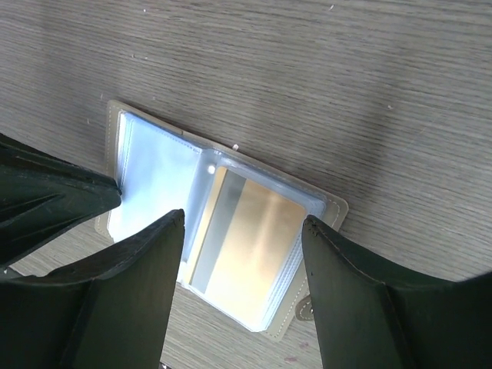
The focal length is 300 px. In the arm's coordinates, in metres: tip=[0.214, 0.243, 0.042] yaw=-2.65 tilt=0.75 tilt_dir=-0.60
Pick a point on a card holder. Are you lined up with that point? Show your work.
Card holder: pixel (247, 209)
Going straight down, the gripper lands at: (258, 208)
Error right in the picture ≈ -0.006 m
Error up in the picture ≈ -0.001 m
Picture right, in the arm's axes = (cos(yaw), sin(yaw)) = (cos(-2.65), sin(-2.65)) = (-0.882, -0.472)
Picture up, in the arm's axes = (-sin(yaw), cos(yaw)) = (0.472, -0.882)
Move = error right * picture right + error up * picture up = -0.006 * (-0.882, -0.472) + (-0.001) * (0.472, -0.882) = (0.005, 0.004) m
Goal = tip + move = (0.214, 0.243) + (0.005, 0.004) = (0.219, 0.247) m
Distance to move = sqrt(0.005^2 + 0.004^2) = 0.006 m
Lined up (within 0.02 m)? 0.006 < 0.02, so yes
